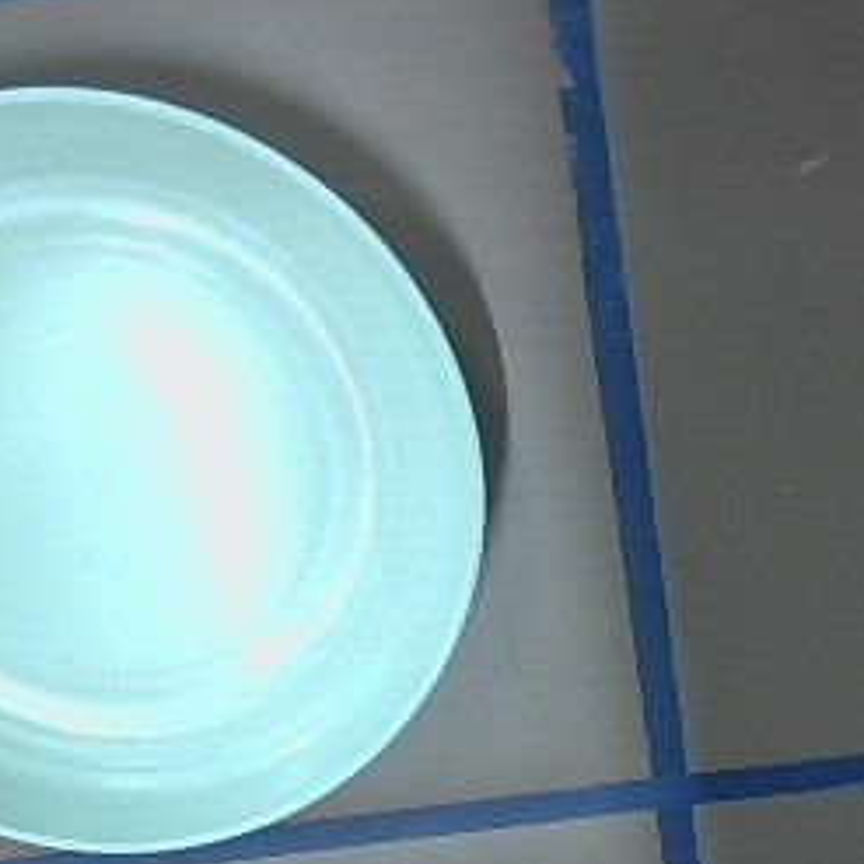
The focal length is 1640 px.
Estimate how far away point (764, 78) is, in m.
0.377
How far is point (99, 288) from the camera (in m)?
0.398
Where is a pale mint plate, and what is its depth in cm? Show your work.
Location: (89, 456)
Edges: (85, 92), (85, 848)
Apparent size = 848 - 92 = 756 px
Real size ≈ 19.6 cm
Distance from the camera = focal length · real size / apparent size = 1640 · 19.6 / 756 = 42.5 cm
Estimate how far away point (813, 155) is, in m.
0.383
